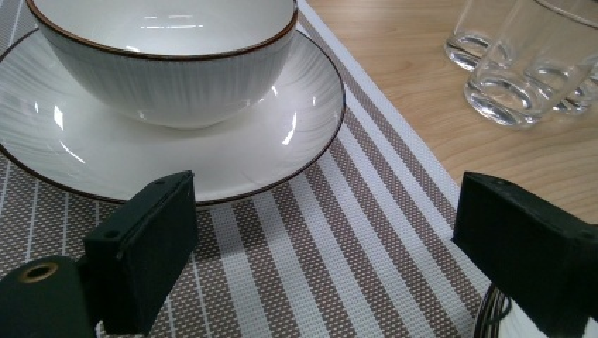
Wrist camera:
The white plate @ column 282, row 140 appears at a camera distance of 7.4 inches.
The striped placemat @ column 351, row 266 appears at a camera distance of 5.8 inches.
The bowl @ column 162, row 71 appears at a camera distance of 4.3 inches.
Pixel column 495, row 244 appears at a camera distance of 3.2 inches.
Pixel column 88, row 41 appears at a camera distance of 4.1 inches.
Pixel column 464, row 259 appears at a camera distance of 6.3 inches.
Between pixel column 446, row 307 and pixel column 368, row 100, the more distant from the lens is pixel column 368, row 100.
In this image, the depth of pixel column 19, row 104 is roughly 5.9 inches.
